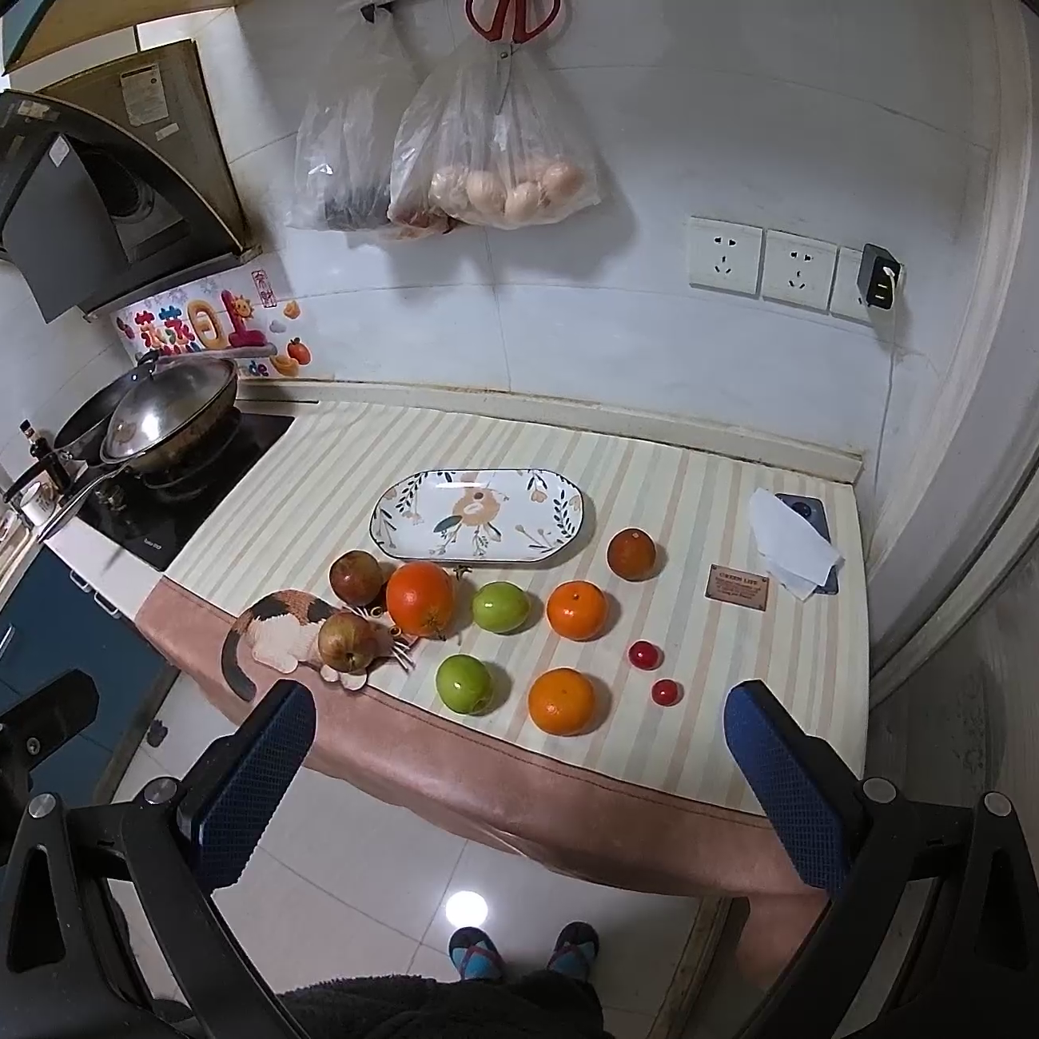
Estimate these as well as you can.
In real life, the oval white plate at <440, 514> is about 27.6 cm long.
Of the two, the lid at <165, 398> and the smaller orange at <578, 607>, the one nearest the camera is the smaller orange.
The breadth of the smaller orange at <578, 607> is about 6.1 cm.
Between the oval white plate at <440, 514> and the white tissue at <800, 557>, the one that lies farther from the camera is the oval white plate.
